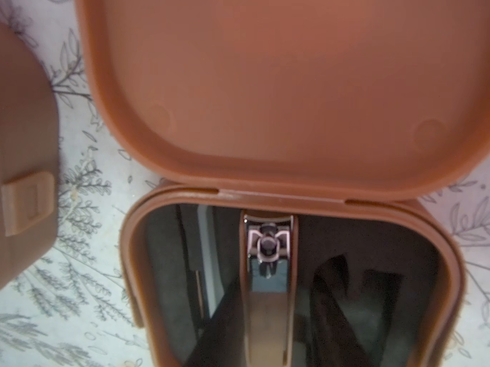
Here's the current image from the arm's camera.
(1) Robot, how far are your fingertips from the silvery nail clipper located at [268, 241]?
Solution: I estimate 3.1cm.
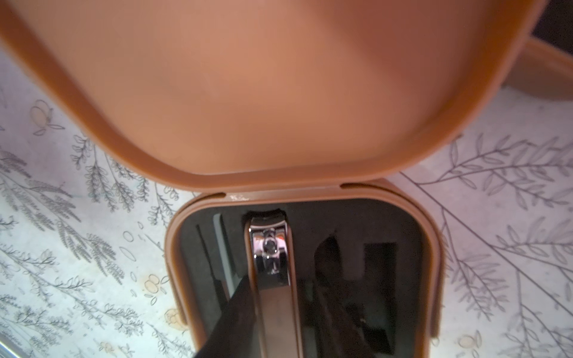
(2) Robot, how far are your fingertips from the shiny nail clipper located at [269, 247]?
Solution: I estimate 2.5cm.
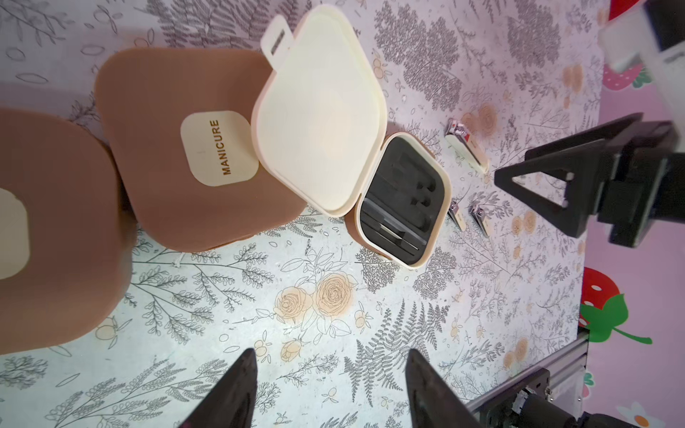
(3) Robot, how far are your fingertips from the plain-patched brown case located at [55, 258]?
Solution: I estimate 13.8cm.
